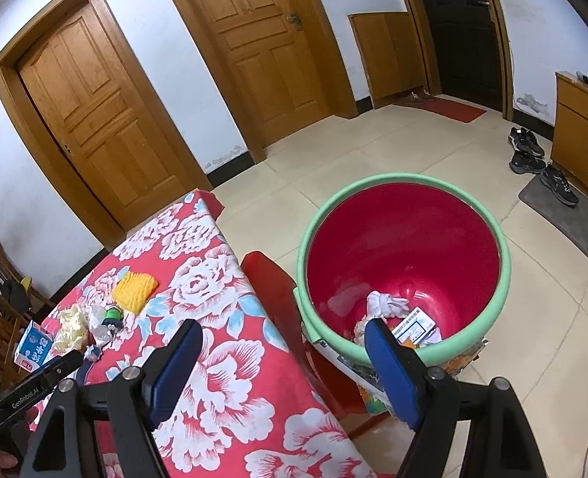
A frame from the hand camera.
### Taking the spot at pixel <458, 390> as the closer one, how much farther is the trash at <385, 305>? Answer in a sentence.
Measured from the camera, the trash at <385, 305> sits behind the spot at pixel <458, 390> by 36.8 cm.

### Which lies at a shorter distance from the camera: the spot at pixel <161, 324> or the spot at pixel <273, 184>? Answer in a sentence.
Between the spot at pixel <161, 324> and the spot at pixel <273, 184>, the one more in the foreground is the spot at pixel <161, 324>.

### quick q: the spot at pixel <376, 129> farther from cam than the spot at pixel <465, 199>? Answer yes or no.
yes

### Which is closer: the spot at pixel <438, 310>, the spot at pixel <332, 97>? Answer in a sentence.
Between the spot at pixel <438, 310> and the spot at pixel <332, 97>, the lens is nearest to the spot at pixel <438, 310>.

### Tell me the distance between the spot at pixel <161, 324> and the trash at <385, 305>. Answer in a sentence.
As the crow flies, the spot at pixel <161, 324> to the trash at <385, 305> is 36.3 cm.

